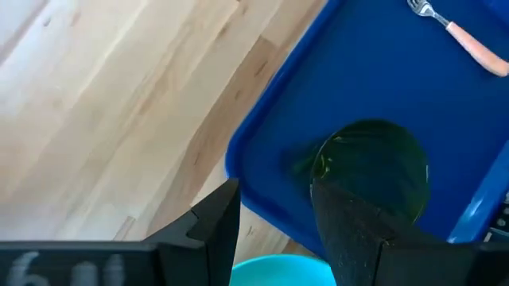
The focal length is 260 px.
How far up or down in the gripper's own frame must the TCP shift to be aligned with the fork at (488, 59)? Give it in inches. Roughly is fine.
2 inches up
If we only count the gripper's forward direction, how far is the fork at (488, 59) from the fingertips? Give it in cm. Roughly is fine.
29 centimetres
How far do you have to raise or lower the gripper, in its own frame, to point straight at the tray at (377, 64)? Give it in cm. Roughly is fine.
4 centimetres up
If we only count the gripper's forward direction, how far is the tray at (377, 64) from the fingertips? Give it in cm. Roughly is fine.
27 centimetres
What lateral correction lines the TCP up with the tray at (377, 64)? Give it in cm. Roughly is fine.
16 centimetres to the right
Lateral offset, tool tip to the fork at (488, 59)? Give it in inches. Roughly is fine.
13 inches to the right
